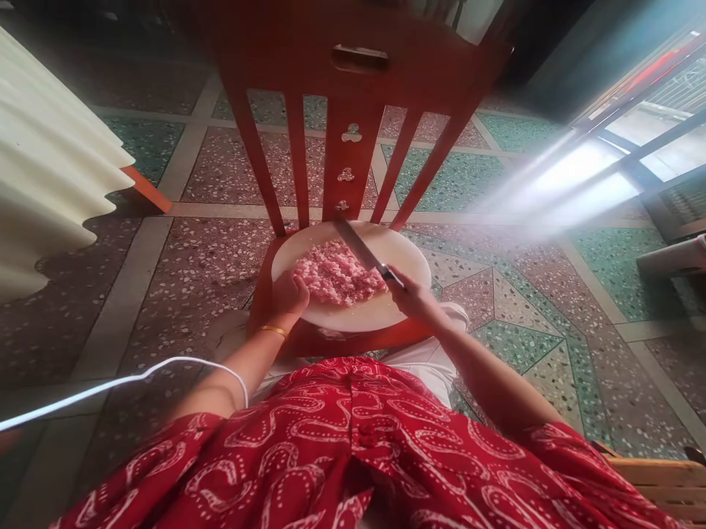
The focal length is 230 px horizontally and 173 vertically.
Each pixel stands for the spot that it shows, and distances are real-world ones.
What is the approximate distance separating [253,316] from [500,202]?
5.854 ft

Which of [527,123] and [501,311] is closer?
[501,311]

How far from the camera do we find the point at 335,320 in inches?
19.06

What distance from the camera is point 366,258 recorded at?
1.398 ft

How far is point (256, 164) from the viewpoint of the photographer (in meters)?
0.425

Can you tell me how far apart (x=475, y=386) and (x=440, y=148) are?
54.0 centimetres

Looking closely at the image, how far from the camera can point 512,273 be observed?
121.5 cm

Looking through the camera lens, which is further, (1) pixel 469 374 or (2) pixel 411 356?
(2) pixel 411 356

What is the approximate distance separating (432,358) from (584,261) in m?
1.600

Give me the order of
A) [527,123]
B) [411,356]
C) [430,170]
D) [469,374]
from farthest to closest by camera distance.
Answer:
[527,123]
[411,356]
[430,170]
[469,374]

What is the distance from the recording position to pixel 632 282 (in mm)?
1415

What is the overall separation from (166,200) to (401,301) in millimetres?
1216

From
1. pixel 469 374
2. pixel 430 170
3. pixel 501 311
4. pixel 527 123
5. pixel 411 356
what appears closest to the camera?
pixel 469 374

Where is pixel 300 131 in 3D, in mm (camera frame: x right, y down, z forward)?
(-92, -312, 411)

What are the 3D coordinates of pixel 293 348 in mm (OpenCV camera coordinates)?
(-220, 417, 885)

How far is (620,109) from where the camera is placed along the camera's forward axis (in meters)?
2.246

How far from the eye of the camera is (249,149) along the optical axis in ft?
1.283

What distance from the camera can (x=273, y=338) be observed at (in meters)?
0.379

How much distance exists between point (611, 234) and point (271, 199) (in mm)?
2388

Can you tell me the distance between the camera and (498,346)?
38.70 inches

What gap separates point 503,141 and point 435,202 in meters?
1.309

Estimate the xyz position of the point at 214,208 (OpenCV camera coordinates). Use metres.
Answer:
(-0.660, -0.354, 1.139)

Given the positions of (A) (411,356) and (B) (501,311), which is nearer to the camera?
(A) (411,356)
